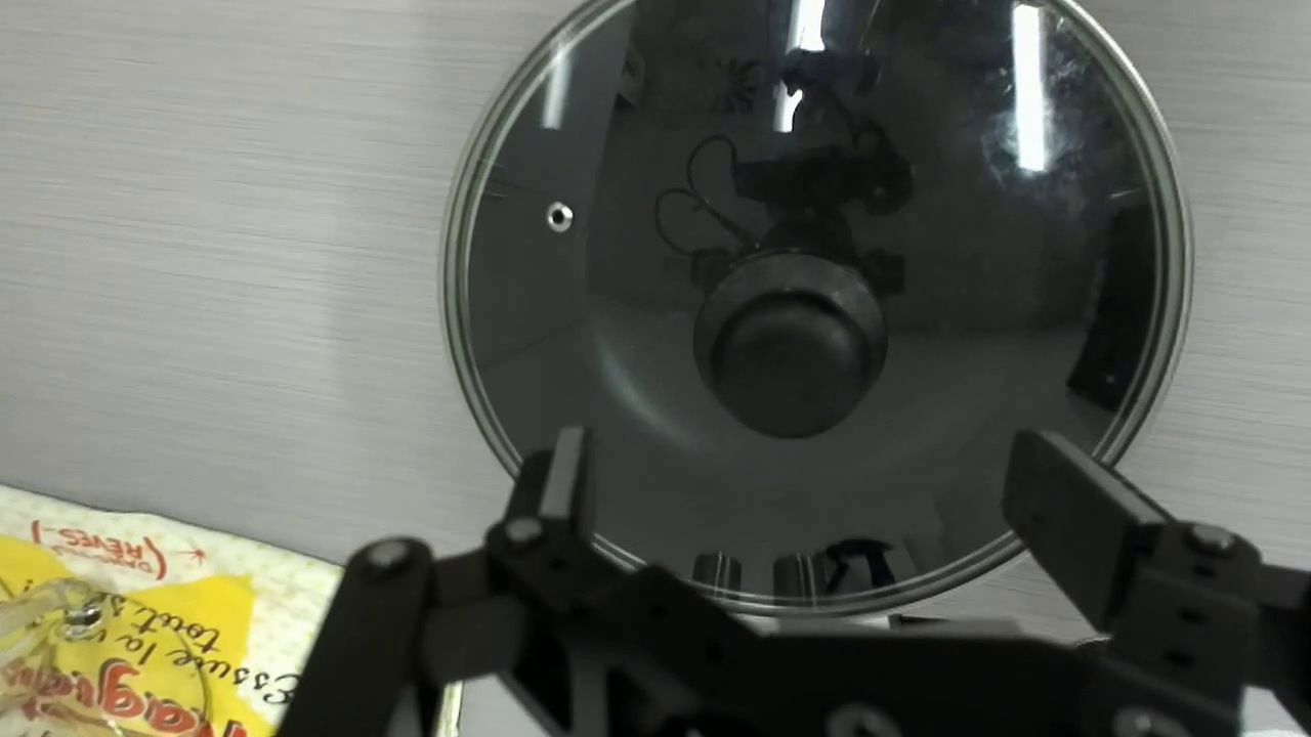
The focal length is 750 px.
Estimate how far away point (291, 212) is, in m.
0.407
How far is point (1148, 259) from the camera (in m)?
0.240
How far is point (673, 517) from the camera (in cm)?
34.0
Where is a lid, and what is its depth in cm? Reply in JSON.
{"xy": [634, 408], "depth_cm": 35.9}
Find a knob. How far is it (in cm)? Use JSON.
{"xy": [790, 359], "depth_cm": 21.4}
